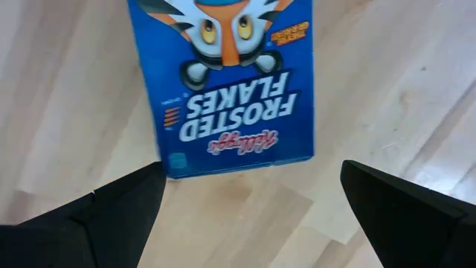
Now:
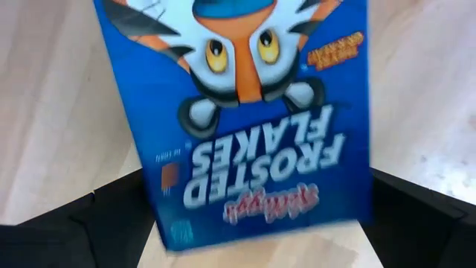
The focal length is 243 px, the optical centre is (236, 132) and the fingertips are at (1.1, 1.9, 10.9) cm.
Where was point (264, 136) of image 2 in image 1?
[239, 92]
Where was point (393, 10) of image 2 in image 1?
[344, 9]
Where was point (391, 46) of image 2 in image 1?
[341, 36]
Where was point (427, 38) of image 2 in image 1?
[368, 32]
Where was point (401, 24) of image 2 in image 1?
[349, 19]
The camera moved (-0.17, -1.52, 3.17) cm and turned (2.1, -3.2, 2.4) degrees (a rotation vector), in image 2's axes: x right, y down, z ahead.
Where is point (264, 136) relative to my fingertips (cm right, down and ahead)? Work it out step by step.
Match in image 1: (239, 92)
Lens distortion: small
Without the rotation = (239, 92) rotated by (-2.1, 3.2, -2.4) degrees = (251, 101)
Shift in y = 101 - 136 = -35 px
Pixels from centre = 101 - 132 = -31 px
Depth = (focal length * move down - pixels from centre * move ahead) / shift = (243 * (-1.52) - (-31) * 3.17) / (-35) = (-369.36 - (-98.27)) / (-35) = -271.09 / (-35) = 7.7 cm
Right of the camera = (x - centre x) * depth / focal length = (264 - 236) * 7.7 / 243 = 0.9 cm
Down from the camera = (y - centre y) * depth / focal length = (136 - 132) * 7.7 / 243 = 0.1 cm
Offset = (right, down, depth) - fingertips = (0.9, 0.1, 7.7) - (1.1, 1.9, 10.9) = (-0.2, -1.8, -3.2) cm
Between the fingers? no
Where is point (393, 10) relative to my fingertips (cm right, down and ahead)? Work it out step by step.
Match in image 1: (344, 9)
Lens distortion: small
Without the rotation = (344, 9) rotated by (-2.1, 3.2, -2.4) degrees = (353, 12)
Shift in x = 353 - 393 = -40 px
Pixels from centre = 353 - 236 = 117 px
Depth = (focal length * move right - pixels from centre * move ahead) / shift = (243 * (-0.17) - 117 * 3.17) / (-40) = (-41.31 - 370.89) / (-40) = -412.2 / (-40) = 10.3 cm
Right of the camera = (x - centre x) * depth / focal length = (393 - 236) * 10.3 / 243 = 6.7 cm
Down from the camera = (y - centre y) * depth / focal length = (10 - 132) * 10.3 / 243 = -5.2 cm
Offset = (right, down, depth) - fingertips = (6.7, -5.2, 10.3) - (1.1, 1.9, 10.9) = (5.6, -7.1, -0.6) cm
Between the fingers? no
